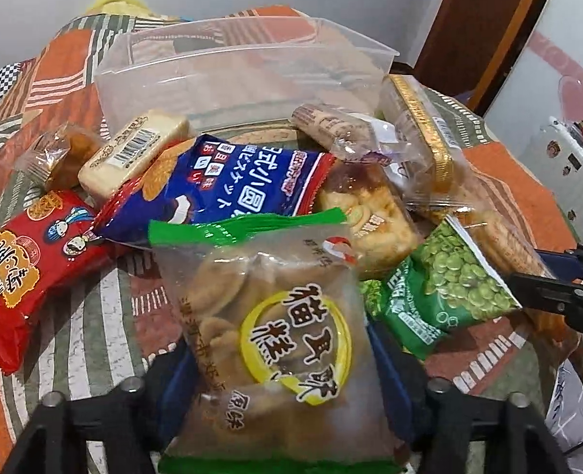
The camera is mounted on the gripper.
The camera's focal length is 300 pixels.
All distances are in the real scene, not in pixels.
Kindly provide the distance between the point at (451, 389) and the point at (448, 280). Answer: 2.4 inches
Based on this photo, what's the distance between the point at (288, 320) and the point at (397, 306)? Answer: 2.2 inches
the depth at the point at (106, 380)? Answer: 4.1 inches
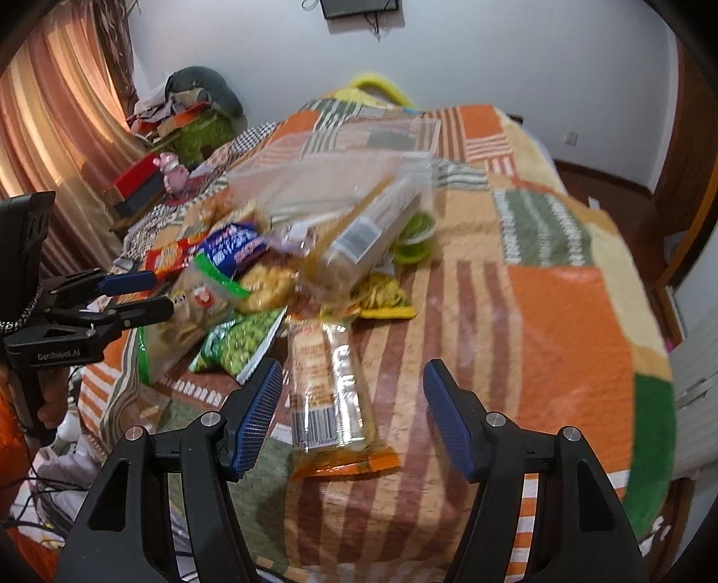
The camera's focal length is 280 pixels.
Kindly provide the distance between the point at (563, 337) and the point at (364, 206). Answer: 6.8 inches
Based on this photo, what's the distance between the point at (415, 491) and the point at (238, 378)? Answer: 4.5 inches
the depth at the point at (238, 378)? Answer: 5.7 inches
